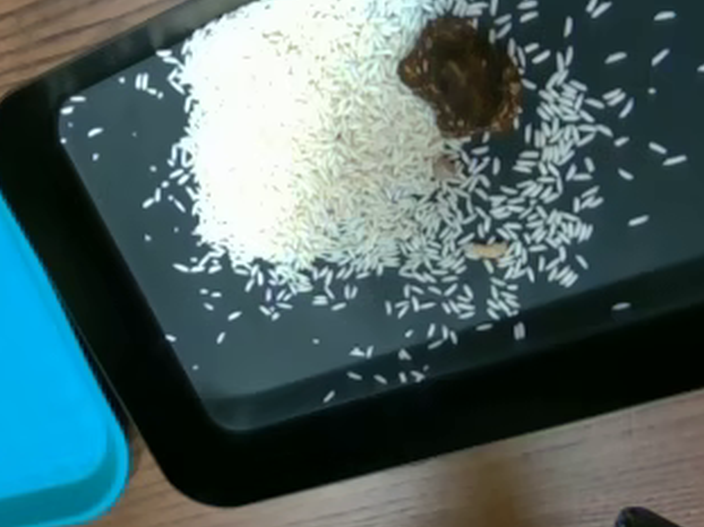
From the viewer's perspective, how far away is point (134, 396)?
0.297 metres

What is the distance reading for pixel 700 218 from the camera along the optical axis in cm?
28.5

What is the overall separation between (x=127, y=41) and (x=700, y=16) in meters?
0.197

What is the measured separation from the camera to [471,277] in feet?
0.975

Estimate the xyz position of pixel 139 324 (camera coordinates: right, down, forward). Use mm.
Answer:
(-92, 26, 307)

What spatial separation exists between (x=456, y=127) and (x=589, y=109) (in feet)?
0.157

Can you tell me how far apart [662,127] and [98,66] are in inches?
8.06

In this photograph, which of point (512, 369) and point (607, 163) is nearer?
point (607, 163)

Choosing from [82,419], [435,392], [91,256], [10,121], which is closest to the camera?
[10,121]

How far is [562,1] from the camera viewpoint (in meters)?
0.257

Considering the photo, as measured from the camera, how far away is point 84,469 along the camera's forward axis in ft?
1.136

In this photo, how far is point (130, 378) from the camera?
29.7cm

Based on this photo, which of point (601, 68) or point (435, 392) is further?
point (435, 392)

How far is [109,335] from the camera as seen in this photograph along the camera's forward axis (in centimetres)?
29.2

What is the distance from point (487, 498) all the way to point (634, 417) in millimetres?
72

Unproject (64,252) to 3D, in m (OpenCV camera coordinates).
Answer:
(-0.115, -0.005, 0.282)

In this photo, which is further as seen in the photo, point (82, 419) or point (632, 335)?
point (82, 419)

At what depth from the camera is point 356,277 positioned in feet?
0.980

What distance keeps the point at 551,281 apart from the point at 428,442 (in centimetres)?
8.0

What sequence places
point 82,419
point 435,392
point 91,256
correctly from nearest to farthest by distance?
point 91,256 → point 435,392 → point 82,419

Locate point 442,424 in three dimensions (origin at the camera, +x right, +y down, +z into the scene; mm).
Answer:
(36, 66, 306)

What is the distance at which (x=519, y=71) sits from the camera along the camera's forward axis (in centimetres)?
26.6

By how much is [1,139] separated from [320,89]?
0.121m
